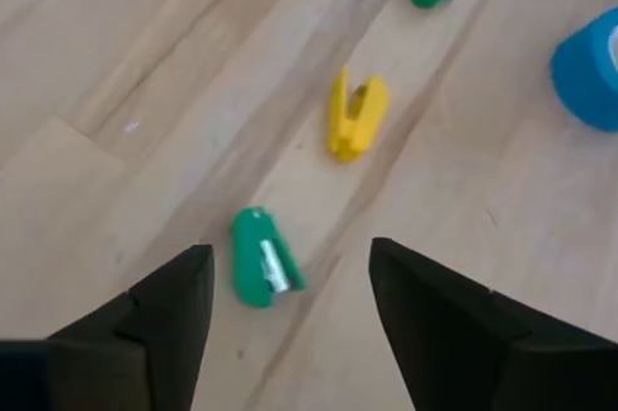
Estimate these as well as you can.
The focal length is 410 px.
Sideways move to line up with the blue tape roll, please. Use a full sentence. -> With respect to the gripper tips, the lateral displacement of the blue tape roll is 16.7 cm right.
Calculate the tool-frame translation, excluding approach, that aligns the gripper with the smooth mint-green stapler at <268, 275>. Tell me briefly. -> It's 0.4 cm left and 3.6 cm down.
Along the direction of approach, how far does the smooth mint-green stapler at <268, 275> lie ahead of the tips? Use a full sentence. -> Moving straight along its axis, the tool tip reaches the level of the smooth mint-green stapler at <268, 275> after 4.4 cm.
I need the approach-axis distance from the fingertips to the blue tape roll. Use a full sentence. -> Along the tool axis, the blue tape roll sits beyond the tool tip by 11.5 cm.
